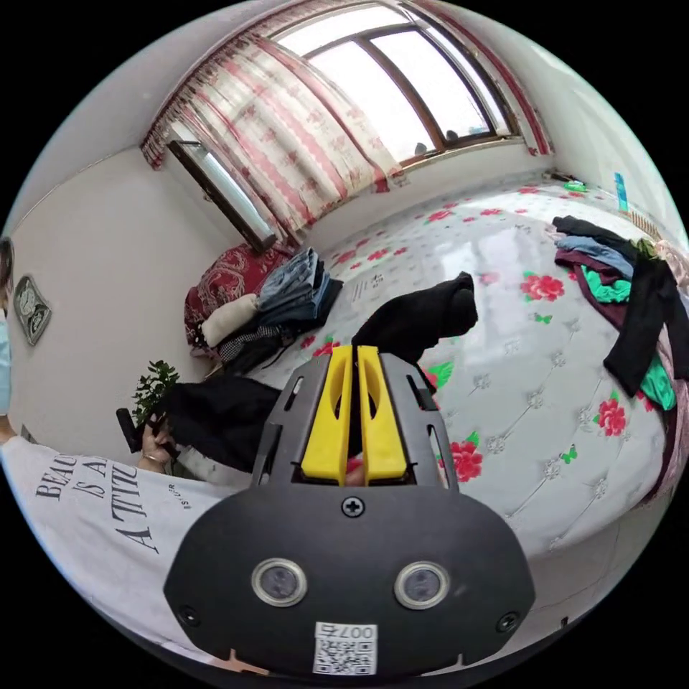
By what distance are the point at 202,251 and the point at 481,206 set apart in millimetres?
3061

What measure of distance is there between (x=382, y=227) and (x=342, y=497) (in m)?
2.317

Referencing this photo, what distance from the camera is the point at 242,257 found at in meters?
1.858

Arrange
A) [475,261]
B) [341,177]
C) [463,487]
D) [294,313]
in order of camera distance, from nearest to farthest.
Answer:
[463,487] → [475,261] → [294,313] → [341,177]

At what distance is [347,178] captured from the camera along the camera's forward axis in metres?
1.654

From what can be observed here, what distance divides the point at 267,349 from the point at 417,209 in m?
1.967

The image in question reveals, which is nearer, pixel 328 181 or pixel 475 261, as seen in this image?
pixel 475 261

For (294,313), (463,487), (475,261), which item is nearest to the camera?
(463,487)

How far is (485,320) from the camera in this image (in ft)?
1.930

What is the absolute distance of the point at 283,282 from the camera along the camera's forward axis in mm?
1106

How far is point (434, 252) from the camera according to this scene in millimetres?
1068

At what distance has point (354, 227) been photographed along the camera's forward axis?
6.867 feet

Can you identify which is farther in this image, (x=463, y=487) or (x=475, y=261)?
(x=475, y=261)

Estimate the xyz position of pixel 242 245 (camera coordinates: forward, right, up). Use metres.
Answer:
(1.918, -1.165, 1.190)

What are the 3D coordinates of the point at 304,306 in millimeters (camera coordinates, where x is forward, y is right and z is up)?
(1124, -232, 250)

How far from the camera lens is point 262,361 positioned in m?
1.336

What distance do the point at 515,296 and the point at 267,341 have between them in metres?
1.361

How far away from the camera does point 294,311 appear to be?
1.148m

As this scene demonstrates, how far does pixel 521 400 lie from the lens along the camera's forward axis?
1.238ft

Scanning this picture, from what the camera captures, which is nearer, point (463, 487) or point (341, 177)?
point (463, 487)

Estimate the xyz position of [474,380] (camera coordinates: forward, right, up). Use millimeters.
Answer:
(492, 362, -85)

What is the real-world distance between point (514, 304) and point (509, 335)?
0.152m

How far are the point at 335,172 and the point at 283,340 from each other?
1840 mm
